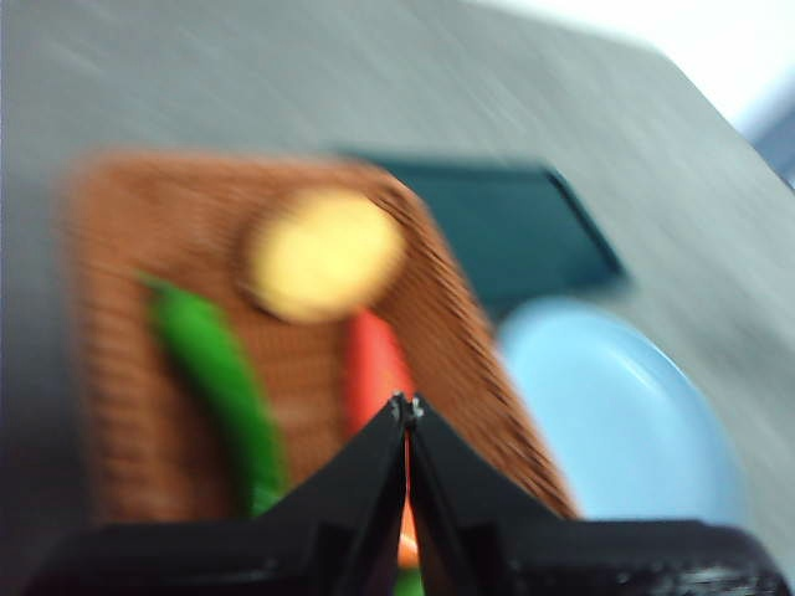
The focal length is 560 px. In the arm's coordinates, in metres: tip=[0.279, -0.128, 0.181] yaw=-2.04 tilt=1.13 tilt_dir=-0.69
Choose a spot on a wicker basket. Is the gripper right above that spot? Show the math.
Wicker basket: pixel (169, 216)
Going straight down, the gripper lands at: (246, 593)
Gap right in the image ≈ -0.082 m
Gap up in the image ≈ 0.168 m
Image right, in the arm's axes = (cos(yaw), sin(yaw)) = (cos(-2.04), sin(-2.04)) = (-0.452, -0.892)
Image up, in the arm's axes = (-sin(yaw), cos(yaw)) = (0.892, -0.452)
Move = gap right * image right + gap up * image up = -0.082 * (-0.452, -0.892) + 0.168 * (0.892, -0.452) = (0.187, -0.003) m
New position = tip + move = (0.279, -0.128) + (0.187, -0.003) = (0.466, -0.131) m
Distance to move = sqrt(0.187^2 + (-0.003)^2) = 0.187 m
Lined up (within 0.02 m)? 0.187 >= 0.02, so no
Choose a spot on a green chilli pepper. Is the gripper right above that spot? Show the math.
Green chilli pepper: pixel (191, 328)
Going straight down, the gripper lands at: (246, 593)
Gap right in the image ≈ -0.054 m
Gap up in the image ≈ 0.098 m
Image right, in the arm's axes = (cos(yaw), sin(yaw)) = (cos(-2.04), sin(-2.04)) = (-0.452, -0.892)
Image up, in the arm's axes = (-sin(yaw), cos(yaw)) = (0.892, -0.452)
Move = gap right * image right + gap up * image up = -0.054 * (-0.452, -0.892) + 0.098 * (0.892, -0.452) = (0.112, 0.004) m
New position = tip + move = (0.279, -0.128) + (0.112, 0.004) = (0.391, -0.124) m
Distance to move = sqrt(0.112^2 + 0.004^2) = 0.112 m
Lined up (within 0.02 m)? 0.112 >= 0.02, so no
